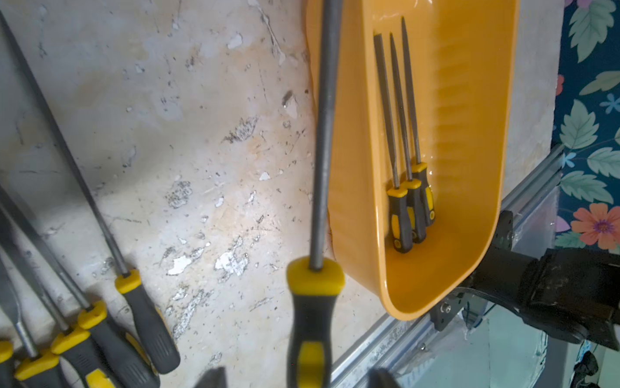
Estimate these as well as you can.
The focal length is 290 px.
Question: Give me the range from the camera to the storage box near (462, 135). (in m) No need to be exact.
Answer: Looks like 0.28 metres.

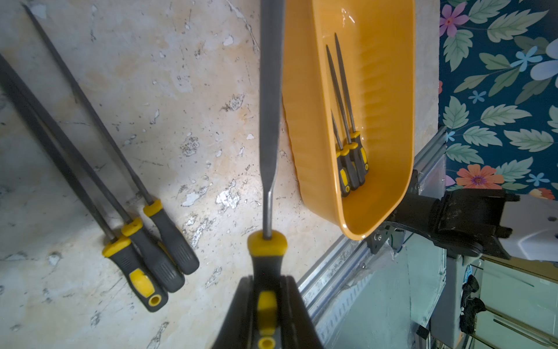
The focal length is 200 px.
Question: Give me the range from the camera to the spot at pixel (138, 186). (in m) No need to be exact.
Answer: Looks like 0.14 metres.

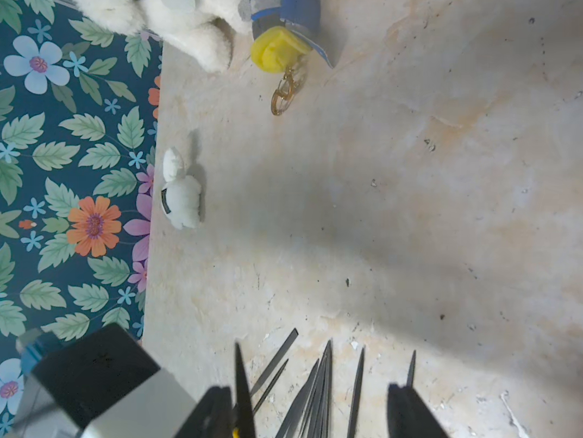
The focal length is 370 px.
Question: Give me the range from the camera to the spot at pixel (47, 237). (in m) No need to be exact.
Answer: Looks like 0.67 metres.

